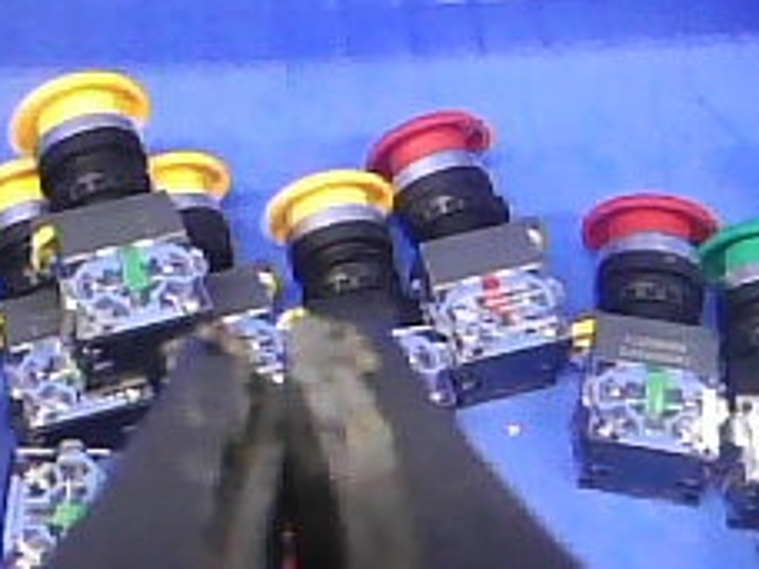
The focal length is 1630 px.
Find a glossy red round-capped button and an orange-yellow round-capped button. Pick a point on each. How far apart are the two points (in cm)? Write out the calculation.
Glossy red round-capped button: pixel (644, 211), depth ≈ 45.2 cm
Orange-yellow round-capped button: pixel (71, 94), depth ≈ 43.6 cm
Offset across the image ≈ 16.0 cm
Depth offset = 45.2 - 43.6 = 1.6 cm
Straight-line distance = sqrt(offset across the image^2 + depth offset^2) = sqrt(16.0^2 + 1.6^2) = 16.1 cm
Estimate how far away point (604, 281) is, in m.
0.447
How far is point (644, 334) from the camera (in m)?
0.428
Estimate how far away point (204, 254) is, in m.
0.446
